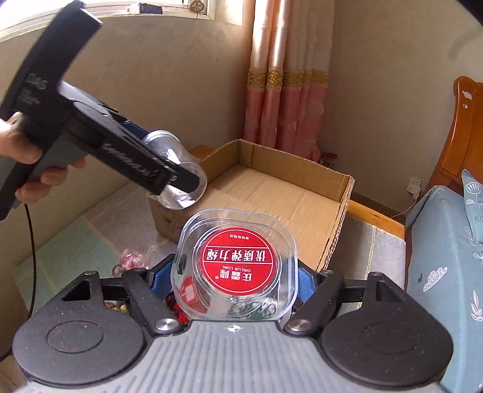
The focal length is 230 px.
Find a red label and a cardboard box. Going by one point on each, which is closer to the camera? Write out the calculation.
Red label: at (238, 262), depth ≈ 11.4 cm
Cardboard box: at (252, 178), depth ≈ 45.6 cm
Compare the depths: 11.4 < 45.6
Closer: red label
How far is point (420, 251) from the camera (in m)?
0.714
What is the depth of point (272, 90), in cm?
60.8
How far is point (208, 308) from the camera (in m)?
0.101
